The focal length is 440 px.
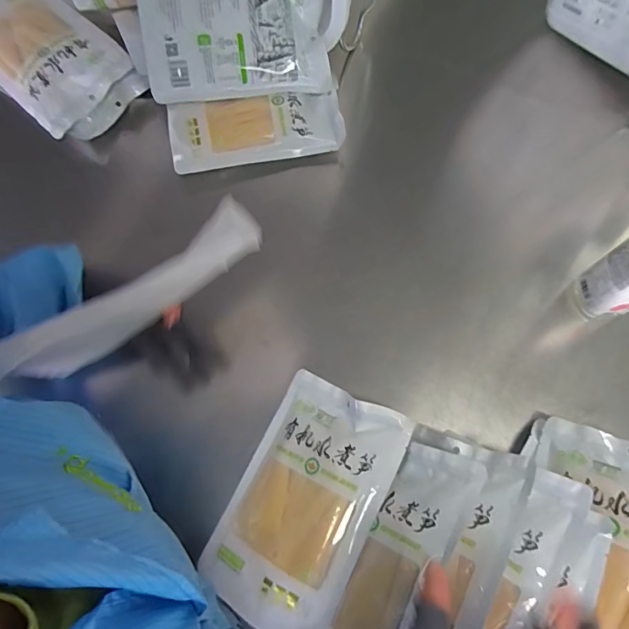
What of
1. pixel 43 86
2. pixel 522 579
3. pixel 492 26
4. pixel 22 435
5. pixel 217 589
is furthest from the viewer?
pixel 492 26

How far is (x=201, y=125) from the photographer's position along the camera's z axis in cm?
61.8

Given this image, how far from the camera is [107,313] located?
18.22 inches

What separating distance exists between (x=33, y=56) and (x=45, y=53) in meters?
0.02

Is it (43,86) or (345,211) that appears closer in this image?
(43,86)

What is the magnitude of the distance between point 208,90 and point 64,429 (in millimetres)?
495

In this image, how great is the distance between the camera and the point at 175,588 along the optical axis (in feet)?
0.84

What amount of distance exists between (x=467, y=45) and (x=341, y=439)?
71.2 centimetres

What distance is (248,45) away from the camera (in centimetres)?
61.9

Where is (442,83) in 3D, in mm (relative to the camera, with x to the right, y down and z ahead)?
(232, -417, 828)

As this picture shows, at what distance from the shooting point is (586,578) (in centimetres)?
38.2

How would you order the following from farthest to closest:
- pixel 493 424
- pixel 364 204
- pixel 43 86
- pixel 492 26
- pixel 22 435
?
pixel 364 204 → pixel 492 26 → pixel 43 86 → pixel 493 424 → pixel 22 435

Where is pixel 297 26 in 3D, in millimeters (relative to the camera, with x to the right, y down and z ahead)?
(-23, -396, 632)

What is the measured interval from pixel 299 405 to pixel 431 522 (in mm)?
188

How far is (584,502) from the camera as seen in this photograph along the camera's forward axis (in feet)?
1.30

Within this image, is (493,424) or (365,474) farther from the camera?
(493,424)

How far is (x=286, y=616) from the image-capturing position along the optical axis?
41.2 centimetres

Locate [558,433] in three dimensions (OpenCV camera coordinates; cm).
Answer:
(27.2, 13.4, 48.4)

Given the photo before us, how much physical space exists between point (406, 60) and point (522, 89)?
212 millimetres

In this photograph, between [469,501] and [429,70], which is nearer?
[469,501]

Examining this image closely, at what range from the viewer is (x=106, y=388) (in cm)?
57.4

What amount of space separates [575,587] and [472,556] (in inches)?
3.64

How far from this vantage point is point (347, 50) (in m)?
0.69
